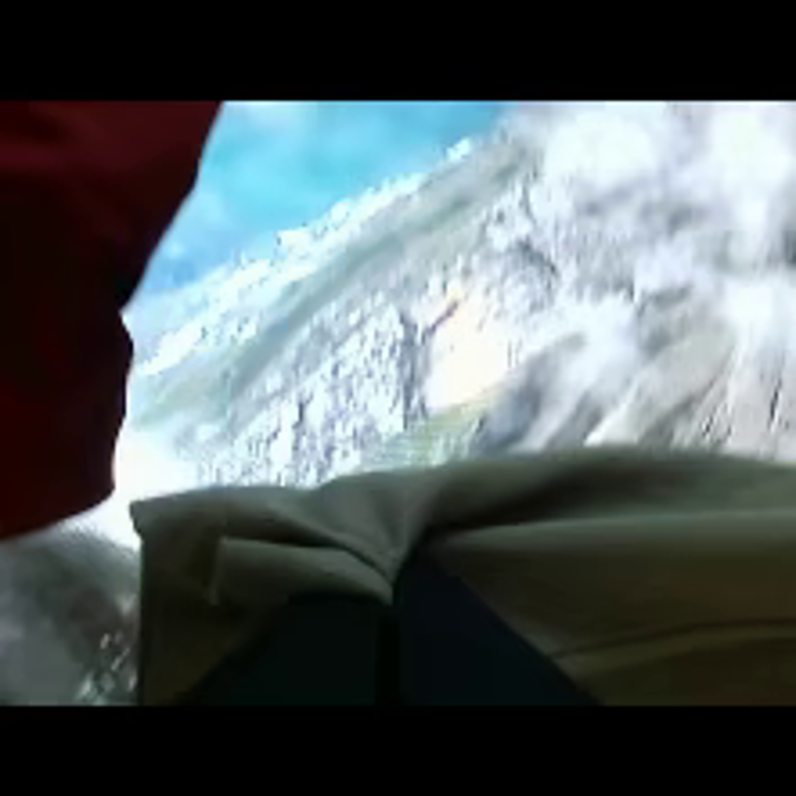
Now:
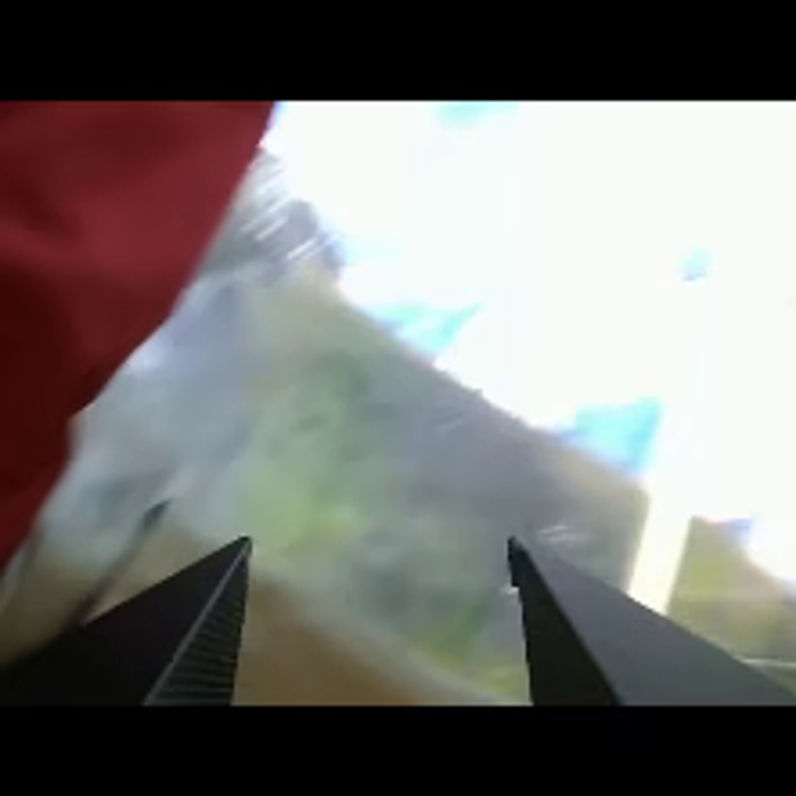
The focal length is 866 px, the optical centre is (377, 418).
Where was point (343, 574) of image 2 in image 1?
[486, 436]
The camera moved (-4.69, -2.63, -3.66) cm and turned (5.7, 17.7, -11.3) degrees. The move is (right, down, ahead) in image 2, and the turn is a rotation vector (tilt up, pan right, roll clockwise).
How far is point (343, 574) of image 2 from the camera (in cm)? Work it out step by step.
Match in image 1: (486, 436)
Lens distortion: small
Without the rotation = (486, 436) rotated by (-5.7, -17.7, 11.3) degrees = (203, 518)
Disparity in x = 203 - 343 = -140 px
Pixels from centre = 203 - 377 = -174 px
Depth = (focal length * move right - pixels from centre * move ahead) / disparity = (866 * (-4.69) - (-174) * (-3.66)) / (-140) = (-4061.54 - 636.84) / (-140) = -4698.38 / (-140) = 33.6 cm
